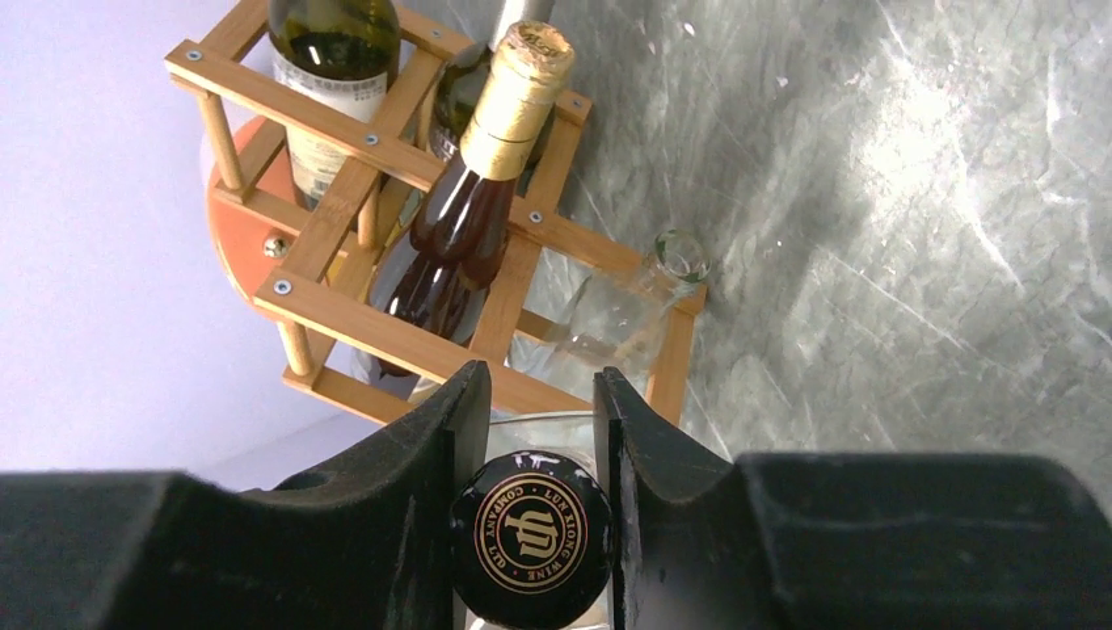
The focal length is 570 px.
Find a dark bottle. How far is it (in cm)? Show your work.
Pixel: (530, 525)
Edges: (451, 540), (611, 540)
Size in the image = 611 − 451 = 160 px
Actual size ≈ 2.8 cm
Distance = focal length × actual size ÷ size in the image = 570 × 2.8 ÷ 160 = 10.0 cm
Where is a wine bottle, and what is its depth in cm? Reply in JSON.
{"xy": [333, 36], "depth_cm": 31.7}
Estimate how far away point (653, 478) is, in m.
0.075
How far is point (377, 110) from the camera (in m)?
0.343
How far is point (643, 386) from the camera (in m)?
0.330
